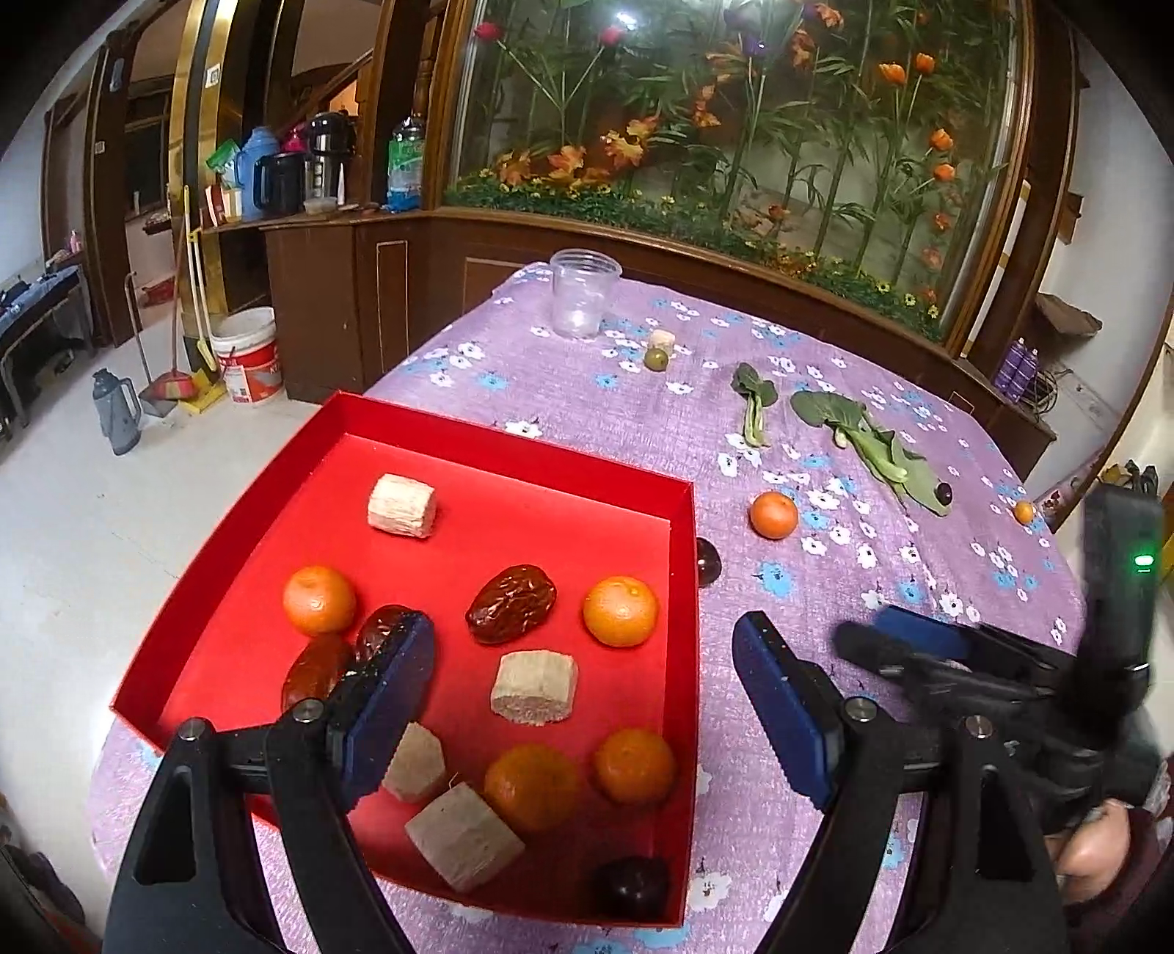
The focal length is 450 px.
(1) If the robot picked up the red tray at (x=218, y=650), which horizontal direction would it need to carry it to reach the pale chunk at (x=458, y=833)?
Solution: right
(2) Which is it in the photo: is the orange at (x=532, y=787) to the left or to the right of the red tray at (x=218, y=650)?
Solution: right
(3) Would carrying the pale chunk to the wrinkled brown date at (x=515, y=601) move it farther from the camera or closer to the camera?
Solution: farther
